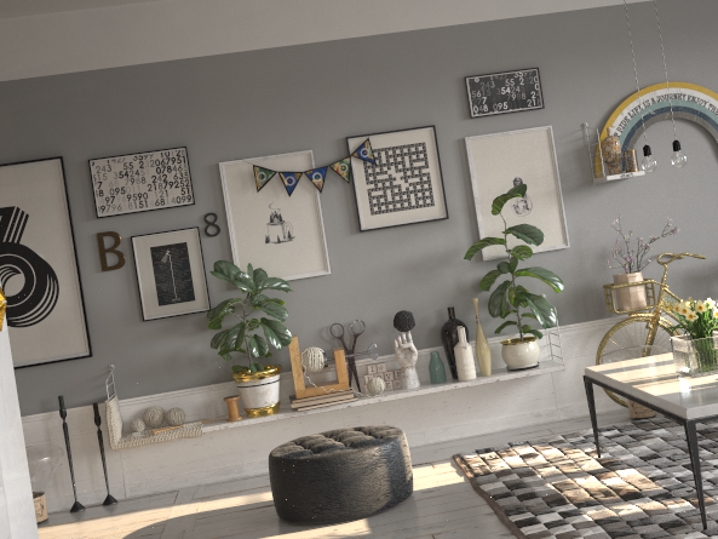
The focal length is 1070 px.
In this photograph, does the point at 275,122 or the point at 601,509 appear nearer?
the point at 601,509

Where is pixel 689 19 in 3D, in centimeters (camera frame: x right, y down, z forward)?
(220, -166, 693)

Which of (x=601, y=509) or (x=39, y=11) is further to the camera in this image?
(x=39, y=11)

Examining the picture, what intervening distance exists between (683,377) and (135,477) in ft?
11.5

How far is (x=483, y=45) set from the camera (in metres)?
6.84

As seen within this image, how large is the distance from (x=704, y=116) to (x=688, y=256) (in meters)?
0.93

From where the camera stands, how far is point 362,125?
6.79m

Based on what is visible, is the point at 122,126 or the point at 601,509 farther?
the point at 122,126

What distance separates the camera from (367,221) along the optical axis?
6.79m

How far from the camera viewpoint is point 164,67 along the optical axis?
22.0 feet

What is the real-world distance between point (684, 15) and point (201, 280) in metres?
3.60

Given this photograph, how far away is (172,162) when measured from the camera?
6.69m

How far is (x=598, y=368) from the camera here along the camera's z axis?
552 cm

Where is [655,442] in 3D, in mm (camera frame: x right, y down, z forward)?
(1618, 945, 5799)

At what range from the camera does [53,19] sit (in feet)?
21.8

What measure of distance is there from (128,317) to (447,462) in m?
2.14

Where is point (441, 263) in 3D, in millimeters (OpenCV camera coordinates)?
(528, -40, 6851)

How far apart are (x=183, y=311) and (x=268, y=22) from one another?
188 cm

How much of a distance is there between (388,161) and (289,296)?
1.05 m

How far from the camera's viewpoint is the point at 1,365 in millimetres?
2609

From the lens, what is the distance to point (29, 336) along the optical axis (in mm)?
6652
